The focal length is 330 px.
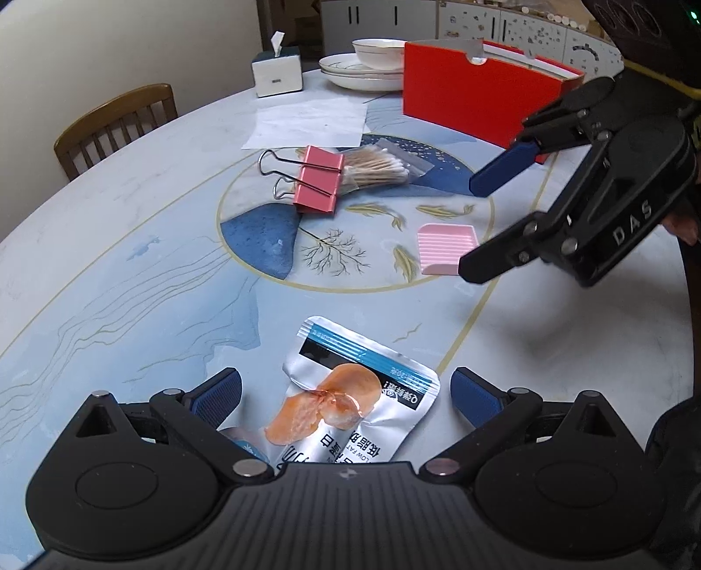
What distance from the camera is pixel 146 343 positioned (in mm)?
188

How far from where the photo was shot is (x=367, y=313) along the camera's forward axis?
19.6cm

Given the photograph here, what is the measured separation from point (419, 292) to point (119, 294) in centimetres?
22.8

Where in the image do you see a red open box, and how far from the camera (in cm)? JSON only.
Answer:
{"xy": [473, 105], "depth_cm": 33.5}

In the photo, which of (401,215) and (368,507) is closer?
(368,507)

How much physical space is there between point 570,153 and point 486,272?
361mm

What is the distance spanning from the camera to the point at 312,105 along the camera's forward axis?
448 mm

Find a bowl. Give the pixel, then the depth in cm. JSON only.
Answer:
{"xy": [381, 55], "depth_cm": 43.1}

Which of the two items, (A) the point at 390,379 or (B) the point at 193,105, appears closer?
(A) the point at 390,379

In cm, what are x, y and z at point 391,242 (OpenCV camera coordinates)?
(3.2, -3.6, 23.7)

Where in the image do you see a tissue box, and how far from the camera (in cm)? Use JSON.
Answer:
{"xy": [276, 73], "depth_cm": 48.3}

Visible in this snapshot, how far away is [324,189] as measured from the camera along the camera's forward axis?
24.9 centimetres

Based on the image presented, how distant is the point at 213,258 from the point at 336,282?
0.325 feet

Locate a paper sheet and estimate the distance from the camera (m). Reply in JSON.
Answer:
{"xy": [306, 123], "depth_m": 0.391}

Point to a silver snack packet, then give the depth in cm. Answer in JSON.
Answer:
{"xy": [351, 395], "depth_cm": 14.5}

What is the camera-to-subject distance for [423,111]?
388mm

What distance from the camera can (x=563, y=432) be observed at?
63mm

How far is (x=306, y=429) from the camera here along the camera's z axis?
0.134 meters

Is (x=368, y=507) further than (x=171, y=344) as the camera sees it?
No

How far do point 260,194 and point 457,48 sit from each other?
1.435ft

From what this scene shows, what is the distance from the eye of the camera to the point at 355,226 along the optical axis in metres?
0.250

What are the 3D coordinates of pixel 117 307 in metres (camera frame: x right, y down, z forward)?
(-0.178, 0.011, 0.209)
